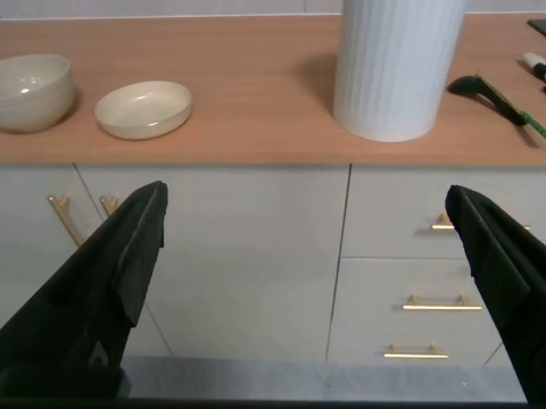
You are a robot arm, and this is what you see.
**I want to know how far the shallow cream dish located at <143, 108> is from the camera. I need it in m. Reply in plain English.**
The shallow cream dish located at <143, 108> has a depth from the camera of 0.547 m.

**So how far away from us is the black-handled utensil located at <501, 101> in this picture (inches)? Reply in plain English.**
In camera coordinates, the black-handled utensil located at <501, 101> has a depth of 20.6 in.

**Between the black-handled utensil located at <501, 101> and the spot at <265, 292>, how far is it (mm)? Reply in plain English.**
Straight-line distance, the spot at <265, 292> to the black-handled utensil located at <501, 101>: 507 mm.

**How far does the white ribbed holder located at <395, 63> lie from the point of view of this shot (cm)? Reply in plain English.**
The white ribbed holder located at <395, 63> lies at roughly 41.1 cm from the camera.

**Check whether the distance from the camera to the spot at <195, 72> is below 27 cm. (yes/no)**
No.

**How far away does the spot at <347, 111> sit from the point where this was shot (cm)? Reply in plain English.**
The range from the camera to the spot at <347, 111> is 48.5 cm.

